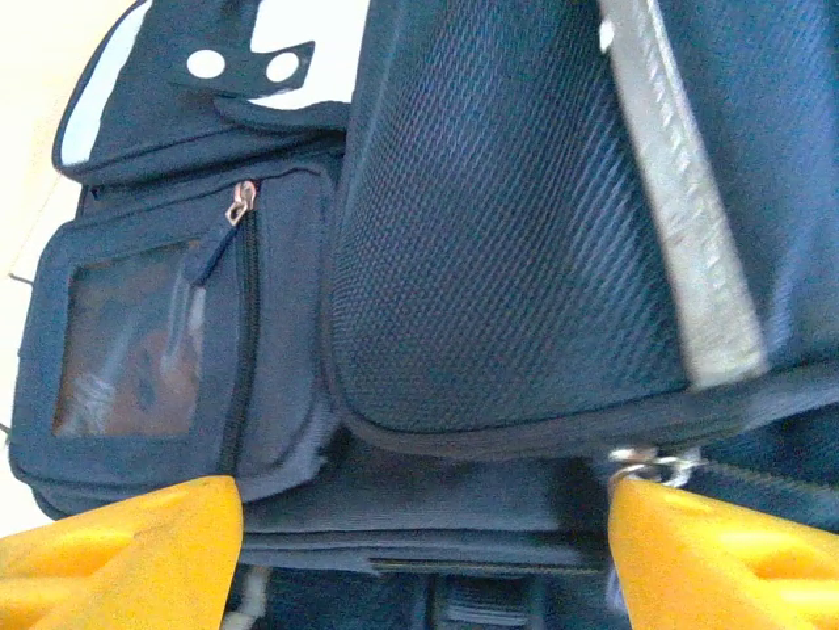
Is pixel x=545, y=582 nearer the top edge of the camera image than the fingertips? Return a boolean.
False.

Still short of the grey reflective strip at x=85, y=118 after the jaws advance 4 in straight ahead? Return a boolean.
true

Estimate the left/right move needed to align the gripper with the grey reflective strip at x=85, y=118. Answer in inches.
Around 6.5 in left.

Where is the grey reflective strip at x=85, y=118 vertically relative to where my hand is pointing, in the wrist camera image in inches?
Go 1.9 in up.

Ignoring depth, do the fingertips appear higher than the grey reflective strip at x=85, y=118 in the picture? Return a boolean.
False.

